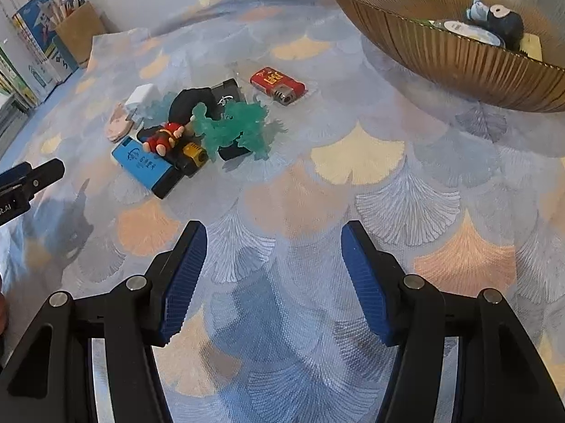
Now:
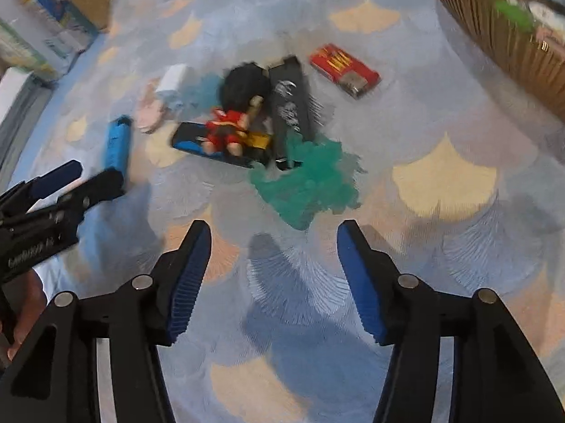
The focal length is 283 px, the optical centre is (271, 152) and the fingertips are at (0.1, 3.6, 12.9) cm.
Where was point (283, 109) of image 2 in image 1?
[224, 115]
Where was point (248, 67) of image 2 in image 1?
[194, 89]
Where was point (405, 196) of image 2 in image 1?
[320, 169]
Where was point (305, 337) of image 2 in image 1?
[234, 294]
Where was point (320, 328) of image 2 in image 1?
[247, 283]
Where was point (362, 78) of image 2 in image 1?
[290, 88]
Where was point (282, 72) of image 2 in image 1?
[223, 90]
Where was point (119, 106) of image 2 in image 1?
[92, 124]
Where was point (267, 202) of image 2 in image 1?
[204, 183]
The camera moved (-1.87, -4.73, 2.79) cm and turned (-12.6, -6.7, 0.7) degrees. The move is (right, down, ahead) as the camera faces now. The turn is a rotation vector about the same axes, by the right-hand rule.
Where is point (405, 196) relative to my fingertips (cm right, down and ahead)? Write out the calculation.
Same point in image 1: (320, 169)
Lens distortion: noticeable, but triangulation still works here
Without the rotation = (320, 169) rotated by (12.6, 6.7, -0.7) degrees = (356, 105)
Parallax in y = 105 - 196 = -91 px
Pixels from centre = 105 - 152 = -47 px
Depth = (focal length * move down - pixels from centre * move ahead) / parallax = (283 * (-4.73) - (-47) * 2.79) / (-91) = (-1338.59 - (-131.13)) / (-91) = -1207.46 / (-91) = 13.3 cm
Right of the camera ≈ 6.9 cm
Down from the camera ≈ 2.2 cm
Offset = (right, down, depth) - fingertips = (6.9, 2.2, 13.3) - (0.1, 3.6, 12.9) = (6.8, -1.4, 0.4) cm
Between the fingers? no
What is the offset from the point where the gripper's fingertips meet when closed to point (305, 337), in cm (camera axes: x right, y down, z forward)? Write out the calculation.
Same point in image 1: (234, 294)
Lens distortion: too large to triangulate
Depth ≈ 11.2 cm
Right of the camera ≈ 1.6 cm
Down from the camera ≈ 8.7 cm
Offset = (right, down, depth) - fingertips = (1.6, 8.7, 11.2) - (0.1, 3.6, 12.9) = (1.5, 5.1, -1.7) cm
Between the fingers? no
